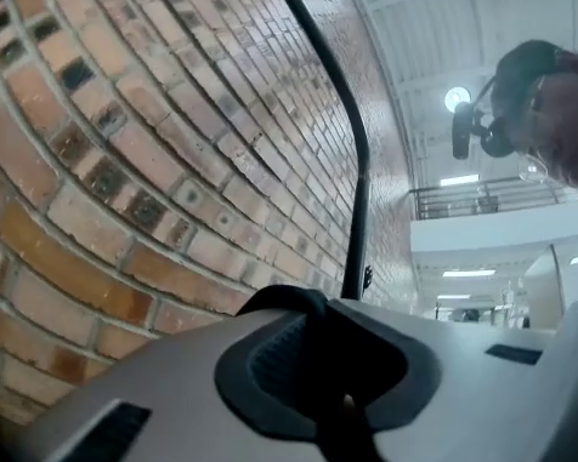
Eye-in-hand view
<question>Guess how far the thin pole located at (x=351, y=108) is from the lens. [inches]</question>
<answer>The thin pole located at (x=351, y=108) sits about 10.7 inches away.</answer>
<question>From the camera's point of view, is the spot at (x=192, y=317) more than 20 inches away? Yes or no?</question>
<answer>No.</answer>
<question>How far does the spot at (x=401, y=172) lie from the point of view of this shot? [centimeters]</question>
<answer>I'd say 249.0 centimeters.</answer>
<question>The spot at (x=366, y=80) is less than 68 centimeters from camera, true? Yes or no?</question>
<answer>No.</answer>
